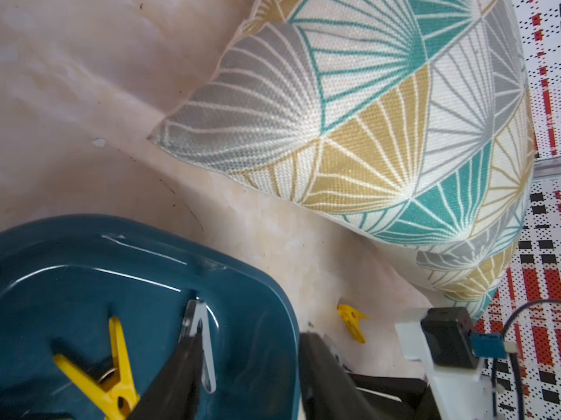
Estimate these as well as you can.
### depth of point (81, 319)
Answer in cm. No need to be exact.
13 cm, roughly.

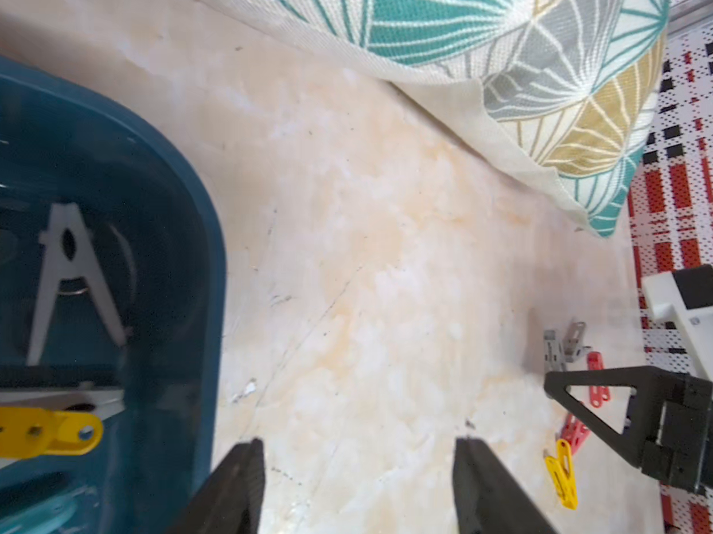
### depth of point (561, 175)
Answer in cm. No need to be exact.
27 cm, roughly.

